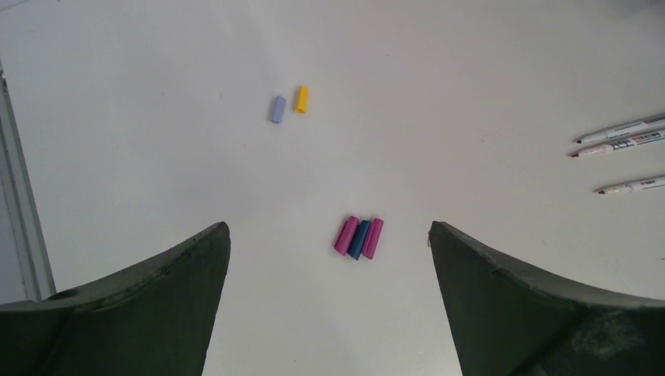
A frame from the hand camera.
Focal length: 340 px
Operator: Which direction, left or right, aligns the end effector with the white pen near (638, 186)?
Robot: right
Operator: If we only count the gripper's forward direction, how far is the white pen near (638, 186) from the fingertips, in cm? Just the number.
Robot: 14.6
